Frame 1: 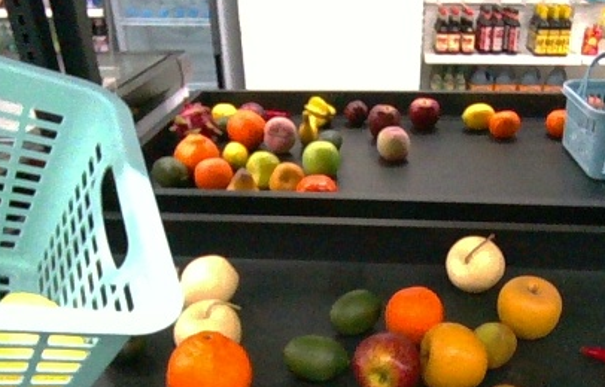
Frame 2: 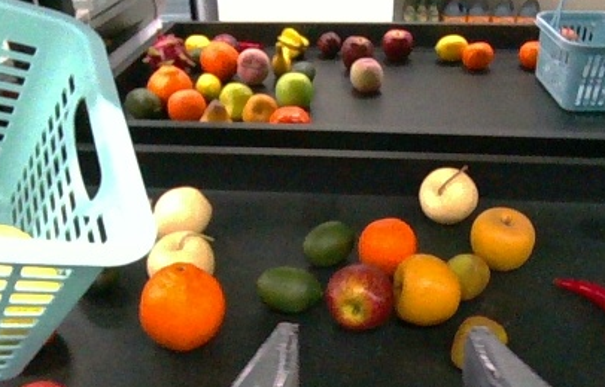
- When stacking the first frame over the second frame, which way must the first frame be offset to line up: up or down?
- Up.
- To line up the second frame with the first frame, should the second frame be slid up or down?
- Down.
